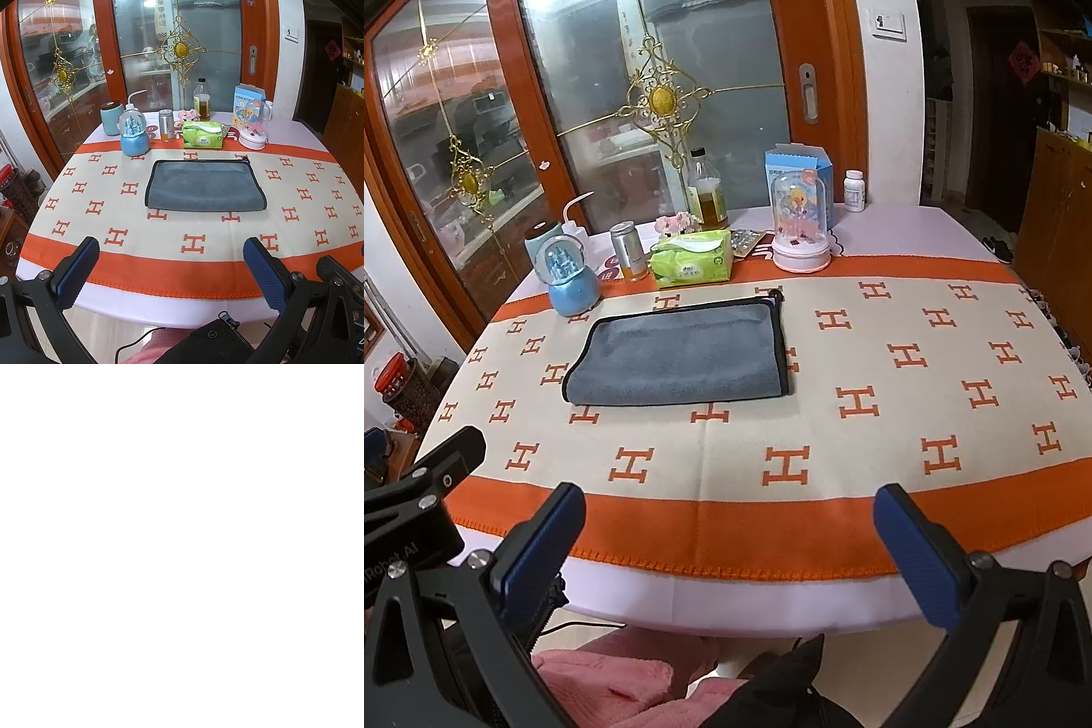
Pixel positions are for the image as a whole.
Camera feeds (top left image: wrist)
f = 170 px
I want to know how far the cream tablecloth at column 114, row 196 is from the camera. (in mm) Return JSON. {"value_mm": 447}
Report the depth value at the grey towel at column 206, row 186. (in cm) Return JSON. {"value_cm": 45.0}
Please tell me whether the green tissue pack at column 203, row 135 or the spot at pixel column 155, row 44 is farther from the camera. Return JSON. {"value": "spot at pixel column 155, row 44"}
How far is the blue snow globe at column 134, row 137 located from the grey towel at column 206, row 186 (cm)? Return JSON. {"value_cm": 27.7}
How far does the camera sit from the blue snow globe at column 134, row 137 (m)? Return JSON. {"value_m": 0.529}
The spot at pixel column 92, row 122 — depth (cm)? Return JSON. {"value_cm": 97.6}
